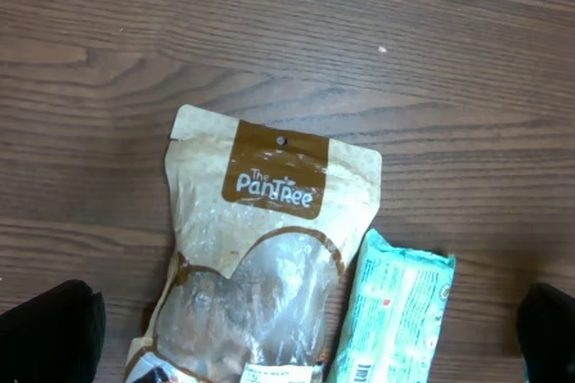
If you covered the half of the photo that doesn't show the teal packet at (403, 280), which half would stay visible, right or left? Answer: right
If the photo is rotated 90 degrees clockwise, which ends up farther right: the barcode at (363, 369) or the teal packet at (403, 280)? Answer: the teal packet
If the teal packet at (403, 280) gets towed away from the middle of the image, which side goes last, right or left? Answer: left
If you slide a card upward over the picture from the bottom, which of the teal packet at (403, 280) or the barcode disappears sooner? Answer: the barcode
